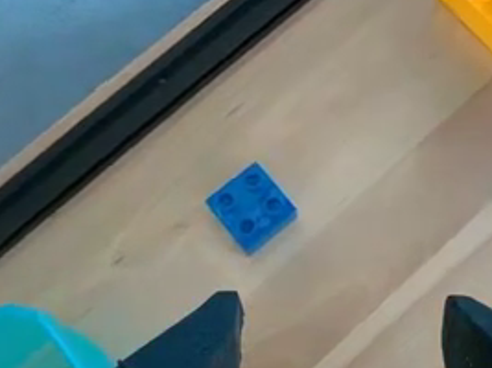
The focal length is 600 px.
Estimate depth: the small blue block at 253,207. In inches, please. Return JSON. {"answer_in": 11.5}
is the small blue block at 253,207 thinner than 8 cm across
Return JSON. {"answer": true}
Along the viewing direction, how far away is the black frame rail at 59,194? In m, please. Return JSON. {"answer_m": 0.308}
